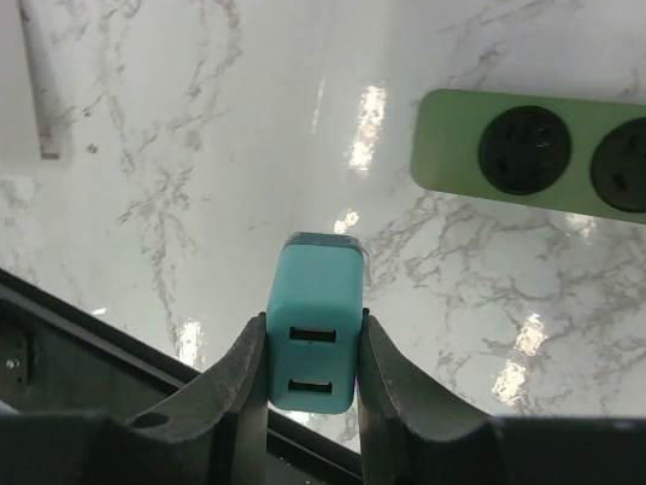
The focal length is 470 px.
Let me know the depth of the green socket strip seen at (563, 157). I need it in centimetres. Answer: Somewhere near 19.5 cm.
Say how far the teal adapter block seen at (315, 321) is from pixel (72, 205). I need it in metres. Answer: Around 0.312 m, point to point.
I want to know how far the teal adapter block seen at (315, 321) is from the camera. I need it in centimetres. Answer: Approximately 12.5 cm.
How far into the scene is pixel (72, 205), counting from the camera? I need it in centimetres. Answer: 36.5 cm, roughly.
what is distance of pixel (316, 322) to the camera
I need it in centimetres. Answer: Close to 12.5 cm.
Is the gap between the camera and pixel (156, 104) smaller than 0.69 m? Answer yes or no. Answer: yes
